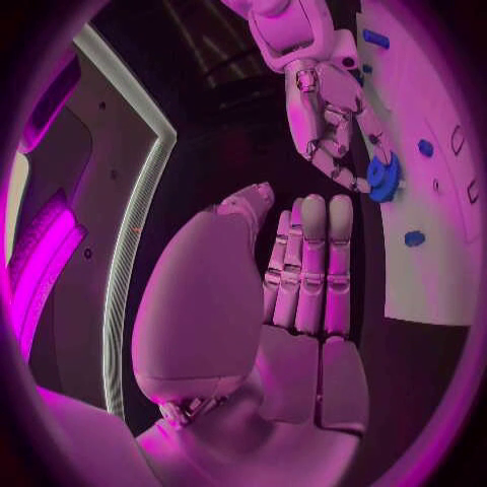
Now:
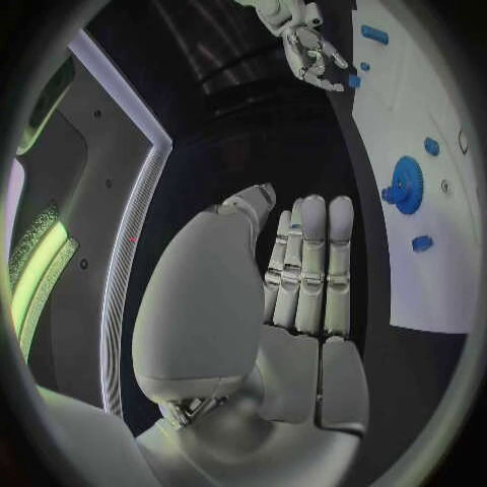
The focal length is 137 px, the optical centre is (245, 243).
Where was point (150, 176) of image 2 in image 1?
[154, 167]
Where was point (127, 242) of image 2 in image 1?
[131, 233]
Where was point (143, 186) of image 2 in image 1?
[147, 177]
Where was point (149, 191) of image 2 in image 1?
[153, 182]
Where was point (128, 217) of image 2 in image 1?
[132, 208]
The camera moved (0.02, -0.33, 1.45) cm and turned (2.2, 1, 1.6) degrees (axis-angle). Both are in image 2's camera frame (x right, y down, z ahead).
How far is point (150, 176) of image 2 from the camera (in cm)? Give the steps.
Same point in image 1: (154, 167)
Lens distortion: too large to triangulate
Depth by eye ≈ 116.0 cm
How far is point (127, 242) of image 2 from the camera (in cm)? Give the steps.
Same point in image 1: (131, 233)
Lens distortion: too large to triangulate
Depth by eye ≈ 92.1 cm
